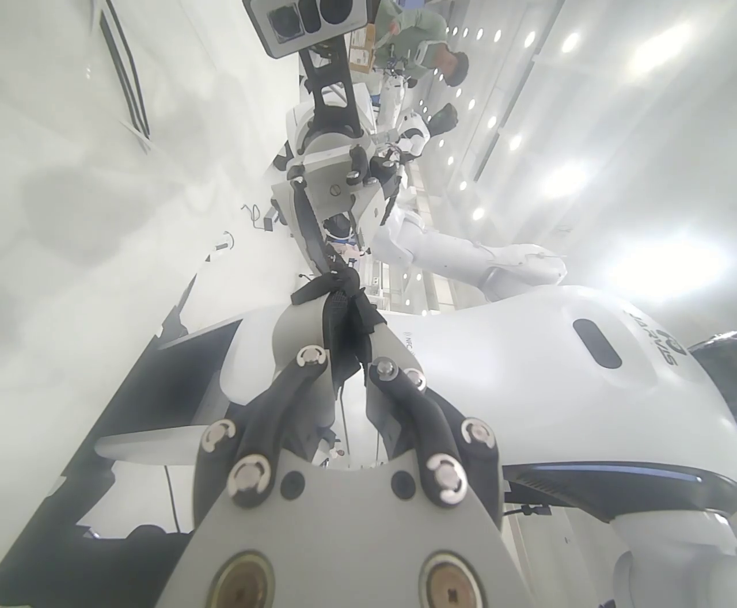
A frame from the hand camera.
Input: Which of pixel <265, 375> or pixel <320, 193> is the shorter distance from the camera?
Output: pixel <320, 193>
Input: Distance of pixel <479, 156> from the lens? Give it in inches. Roughly is fine. Number only.
Output: 214
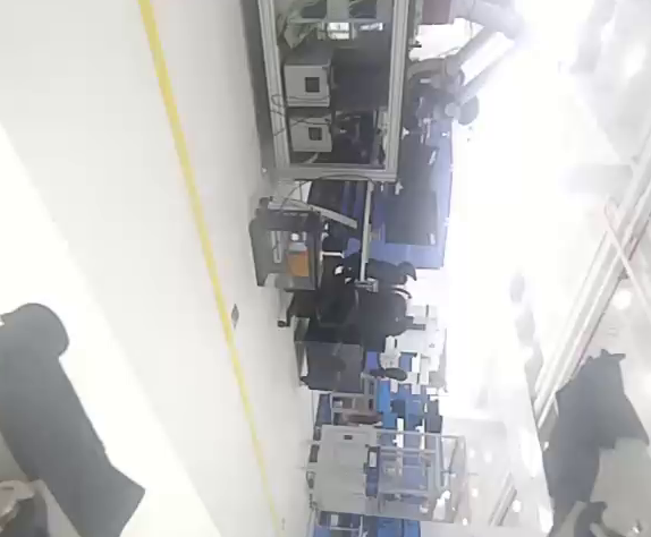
Input: Which of pixel <465, 504> or pixel <270, 226> is the shorter distance from the camera?
Output: pixel <270, 226>
Input: Distance of pixel <567, 199> from the lens? Give it in inches. Roughly is fine. Number only.
Output: 247
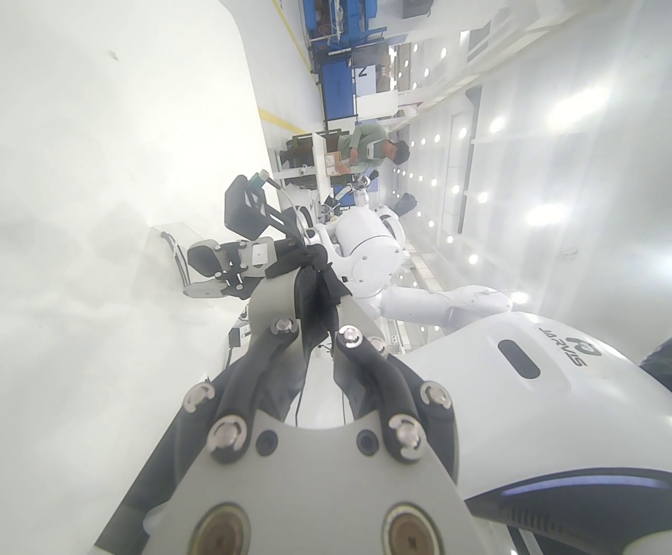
Input: Which of pixel <332, 412> or pixel <294, 193> is the shorter distance from the camera?
Output: pixel <332, 412>
Input: Distance of pixel <219, 396> from the lens? Give it in inches. Roughly is fine. Number only.
Output: 3
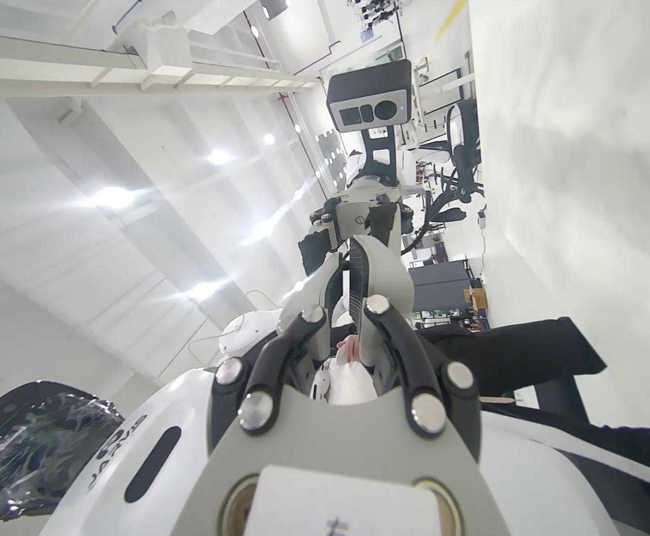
Input: Which of pixel <491, 180> or pixel <196, 79> is the shorter distance from the camera?
Output: pixel <491, 180>
Input: Distance of pixel <269, 207> from the lens? Give it in inches. Roughly is fine. Number only.
Output: 219
